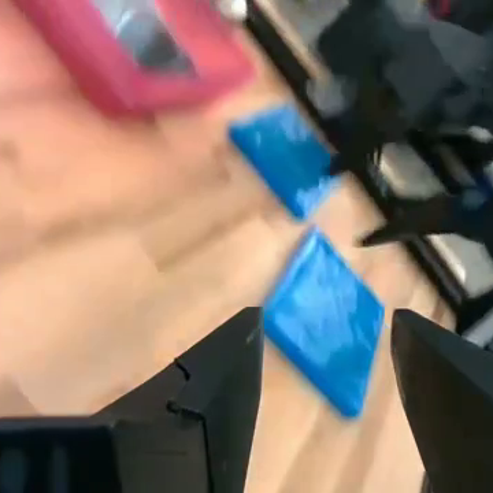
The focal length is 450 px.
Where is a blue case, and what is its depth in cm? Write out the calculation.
Pixel: (284, 151)
Edges: (255, 114), (323, 199)
Apparent span = sqrt((323 - 255)^2 + (199 - 114)^2) = 109 px
Physical span: about 15.0 cm
Distance = focal length * physical span / apparent span = 450 * 15.0 / 109 = 61.9 cm
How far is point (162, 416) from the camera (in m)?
0.057
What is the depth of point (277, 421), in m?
0.389
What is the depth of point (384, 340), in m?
0.590
